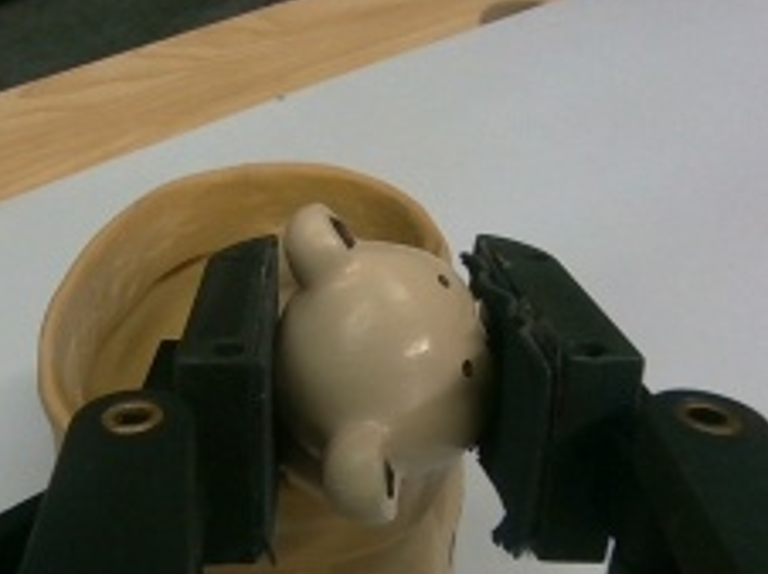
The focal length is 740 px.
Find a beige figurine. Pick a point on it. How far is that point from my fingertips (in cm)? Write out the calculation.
Where the fingertips would meet: pixel (369, 324), depth ≈ 11.4 cm
Beige figurine: pixel (382, 358), depth ≈ 8.5 cm
Ahead = object depth - fingertip depth = 8.5 - 11.4 = -2.9 cm
Right of the fingertips ≈ -0.1 cm
Down from the fingertips ≈ 0.2 cm
Straight-line distance = sqrt(ahead^2 + right^2 + down^2) = sqrt((-2.9)^2 + (-0.1)^2 + 0.2^2) = 2.9 cm
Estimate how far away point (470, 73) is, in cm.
30.2
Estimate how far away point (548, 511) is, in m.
0.08
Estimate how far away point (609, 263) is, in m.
0.23
